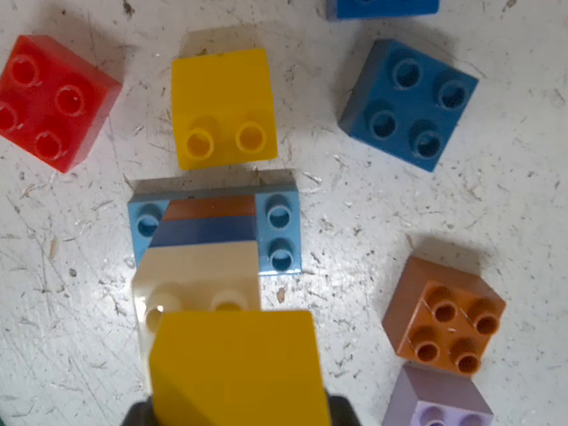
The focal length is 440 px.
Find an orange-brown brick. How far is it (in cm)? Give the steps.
Pixel: (445, 309)
Endpoints: (427, 364), (457, 270)
Apparent size = sqrt((457 - 427)^2 + (364 - 270)^2) = 99 px
Physical size: about 3.6 cm
Depth = focal length * physical size / apparent size = 440 * 3.6 / 99 = 16.0 cm
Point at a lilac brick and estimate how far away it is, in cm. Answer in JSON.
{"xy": [437, 421], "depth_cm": 17.4}
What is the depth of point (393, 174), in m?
0.175
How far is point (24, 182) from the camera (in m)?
0.174
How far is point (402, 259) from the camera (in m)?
0.183
